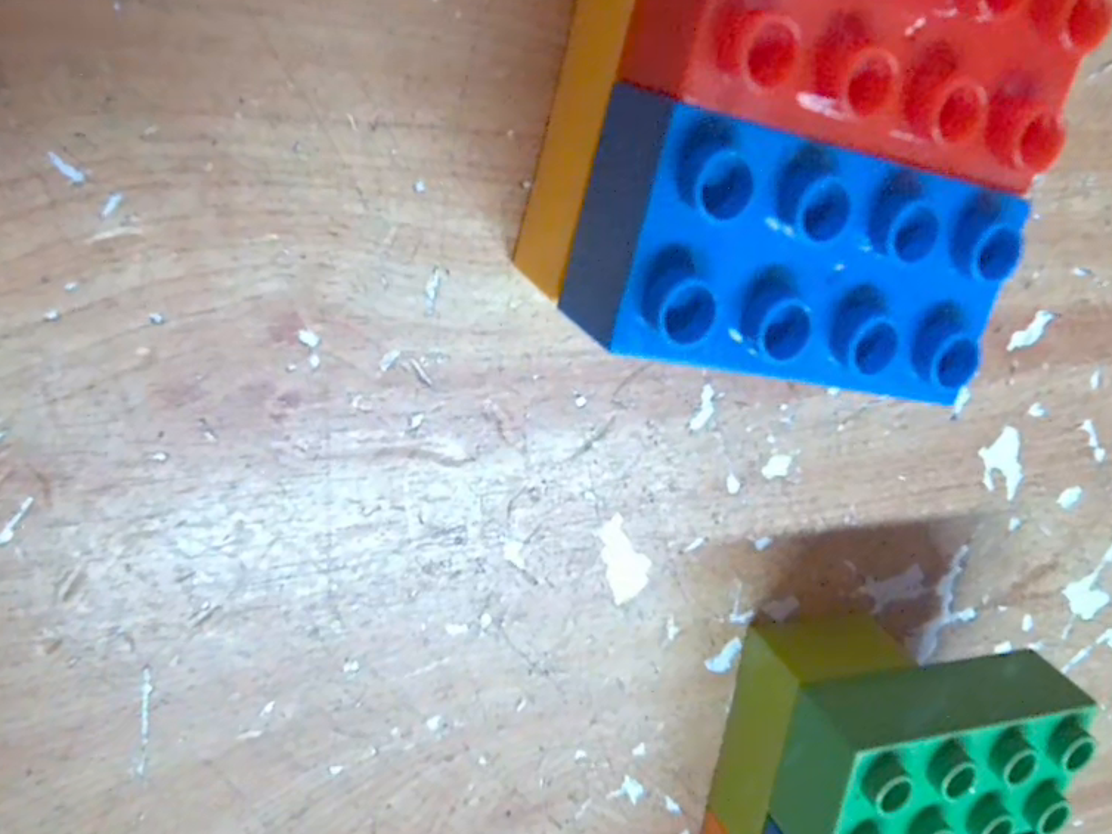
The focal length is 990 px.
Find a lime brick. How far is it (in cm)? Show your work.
Location: (793, 654)
Endpoints: (710, 795), (860, 616)
Span in pixels = √((860 − 710)² + (795 − 616)²) = 234 px
Real span ≈ 5.2 cm
Depth = focal length × real span / span in pixels = 990 × 5.2 / 234 = 22.0 cm
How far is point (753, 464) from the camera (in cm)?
20.3
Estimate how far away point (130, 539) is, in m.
0.16
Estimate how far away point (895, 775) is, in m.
0.19
